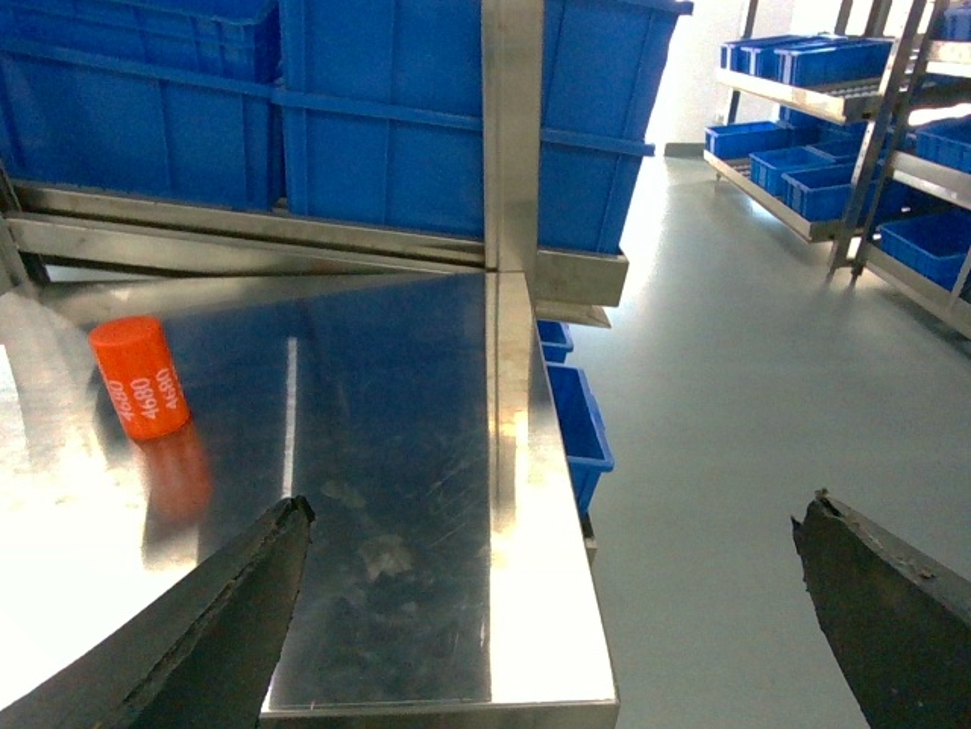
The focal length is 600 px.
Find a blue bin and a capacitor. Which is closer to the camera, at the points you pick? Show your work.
Blue bin: pixel (577, 427), depth ≈ 125.3 cm
Capacitor: pixel (141, 378), depth ≈ 43.9 cm
Comparison: 43.9 < 125.3
Closer to the camera: capacitor
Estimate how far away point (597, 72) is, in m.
0.724
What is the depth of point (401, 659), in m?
0.306
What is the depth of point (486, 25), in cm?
62.2
